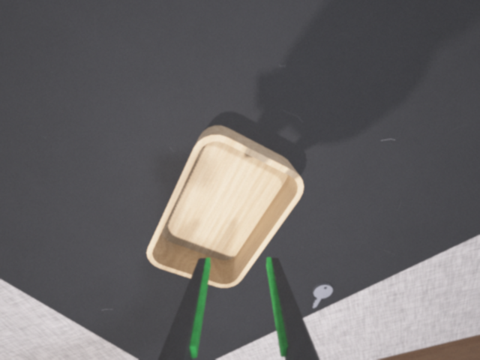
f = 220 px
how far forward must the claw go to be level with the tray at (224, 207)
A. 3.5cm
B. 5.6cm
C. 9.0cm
C
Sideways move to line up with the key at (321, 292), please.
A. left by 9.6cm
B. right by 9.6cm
B
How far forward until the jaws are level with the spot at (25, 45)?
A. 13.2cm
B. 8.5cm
B
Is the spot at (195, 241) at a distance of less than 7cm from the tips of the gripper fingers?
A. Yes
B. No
B
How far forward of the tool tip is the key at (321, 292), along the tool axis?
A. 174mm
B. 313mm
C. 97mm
C
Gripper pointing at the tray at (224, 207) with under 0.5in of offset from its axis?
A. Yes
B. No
B
